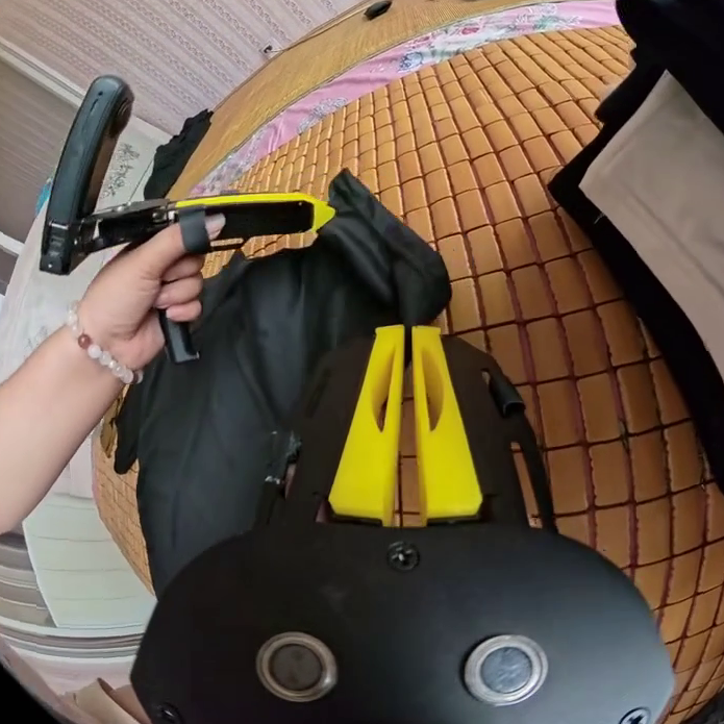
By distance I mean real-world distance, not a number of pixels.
Please estimate how far the point at 632,496 lies from the point at 469,405.
Answer:
135 mm
Report the point-to-point distance between the point at 555,419 and the point at 279,161.
Answer:
514 mm
camera to the point at 632,496 distance pls
Answer:
107 mm
Can you tell how far the point at 555,419 is from the camera?
Answer:
142 mm
